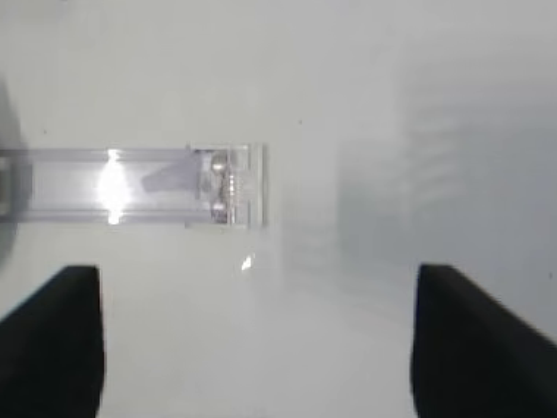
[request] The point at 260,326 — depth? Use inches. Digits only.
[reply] 13.2
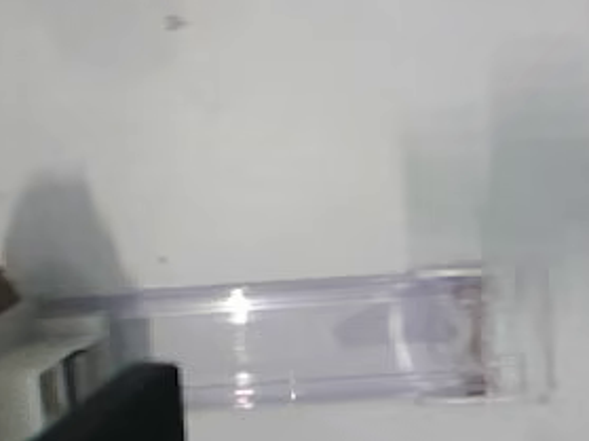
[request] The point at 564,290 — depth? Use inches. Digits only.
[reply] 10.7
